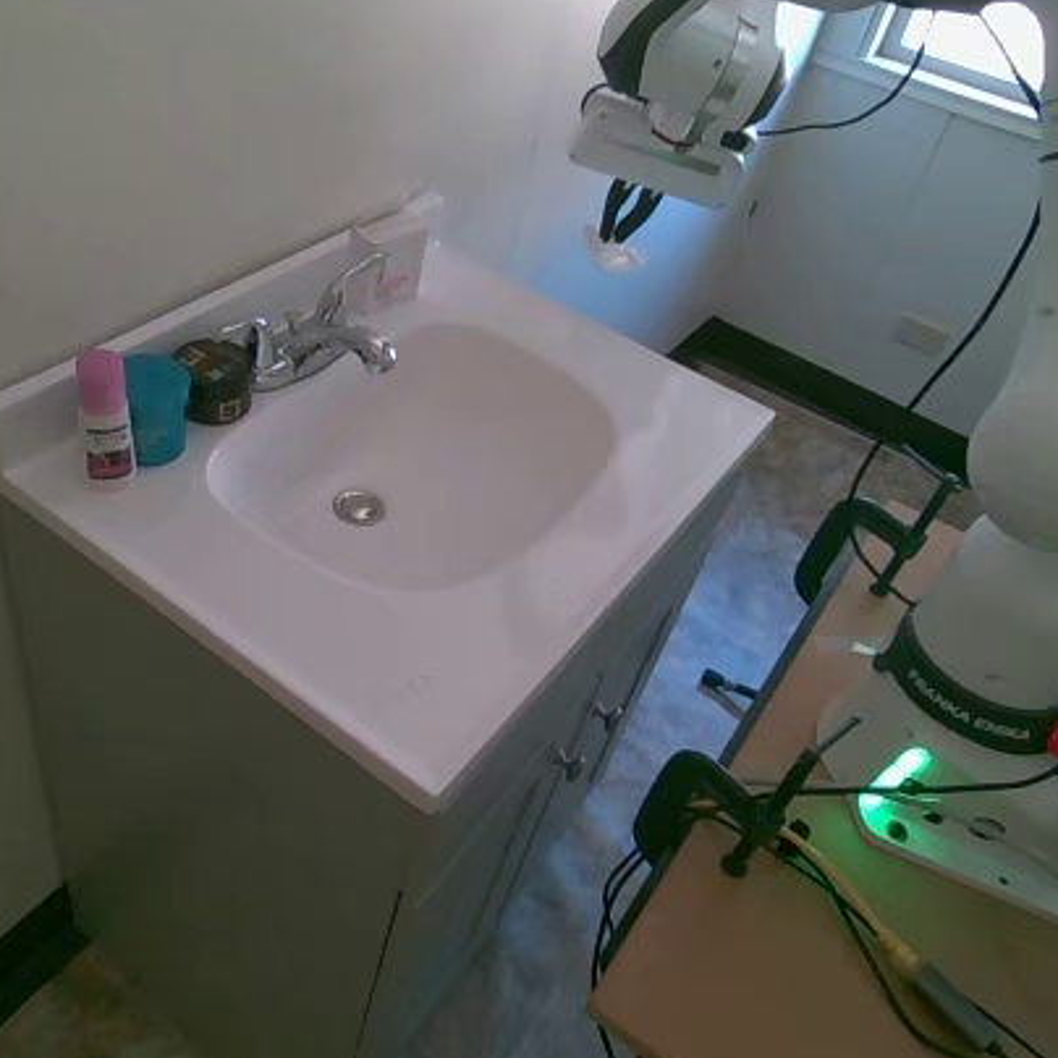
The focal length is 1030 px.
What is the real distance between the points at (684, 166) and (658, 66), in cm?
21.8
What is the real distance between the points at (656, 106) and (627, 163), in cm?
16.0
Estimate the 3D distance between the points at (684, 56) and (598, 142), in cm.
19.2
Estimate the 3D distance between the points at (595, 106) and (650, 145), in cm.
7.7
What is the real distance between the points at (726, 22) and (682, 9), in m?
0.114
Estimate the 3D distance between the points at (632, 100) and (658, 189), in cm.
19.5
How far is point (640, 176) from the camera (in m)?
1.156
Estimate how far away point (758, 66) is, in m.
0.949
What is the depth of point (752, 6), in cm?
96.5
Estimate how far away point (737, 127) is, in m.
0.989
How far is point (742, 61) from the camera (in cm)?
94.7
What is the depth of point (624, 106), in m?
1.111
